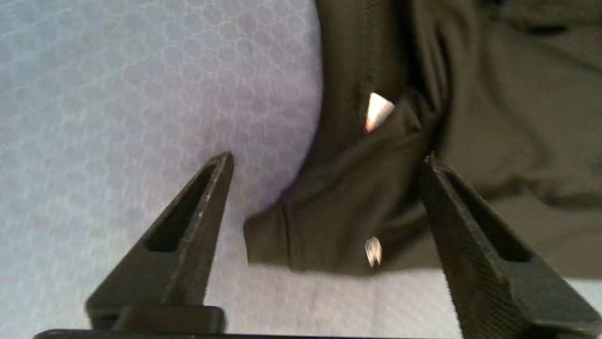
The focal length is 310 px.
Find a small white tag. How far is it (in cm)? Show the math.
Pixel: (381, 106)
Edges: (365, 131), (383, 98)
Size in pixels = √((383 - 365)² + (131 - 98)²) = 38 px
Real size ≈ 1.7 cm
Distance from the camera = focal length · real size / size in pixels = 310 · 1.7 / 38 = 13.9 cm
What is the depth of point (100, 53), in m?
0.108
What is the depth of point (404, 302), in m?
0.171
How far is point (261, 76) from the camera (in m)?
0.124
